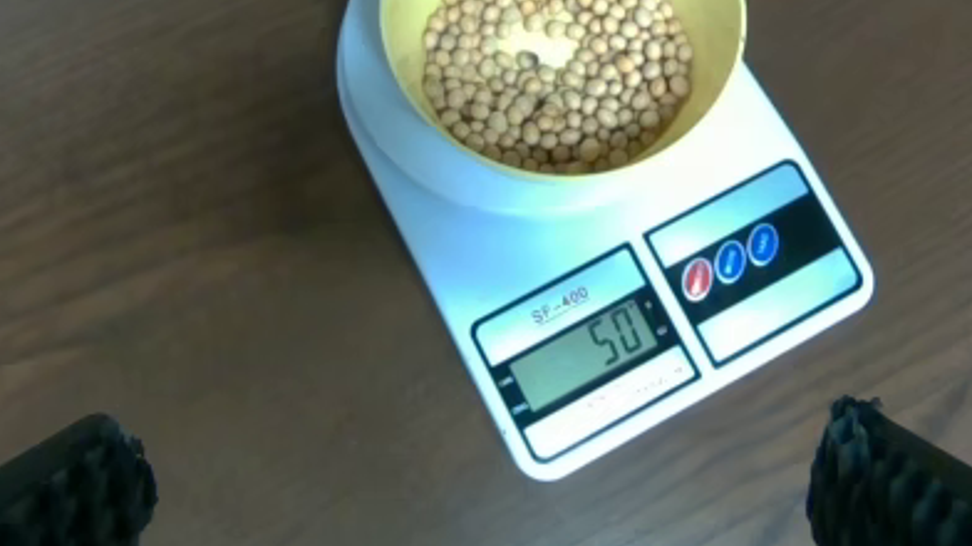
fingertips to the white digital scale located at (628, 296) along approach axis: 17.6 cm
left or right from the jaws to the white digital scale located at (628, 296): right
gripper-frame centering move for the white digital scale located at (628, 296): right 5.4 cm / down 9.7 cm
